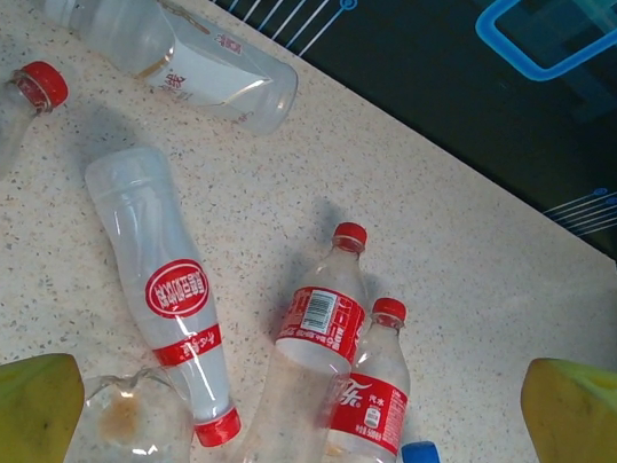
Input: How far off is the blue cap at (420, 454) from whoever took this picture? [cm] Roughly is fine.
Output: approx. 38 cm
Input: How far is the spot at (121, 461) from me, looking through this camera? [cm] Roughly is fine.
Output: approx. 28 cm
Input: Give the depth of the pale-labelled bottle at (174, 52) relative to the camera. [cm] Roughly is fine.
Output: approx. 33 cm
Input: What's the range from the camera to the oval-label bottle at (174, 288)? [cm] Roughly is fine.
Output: approx. 28 cm
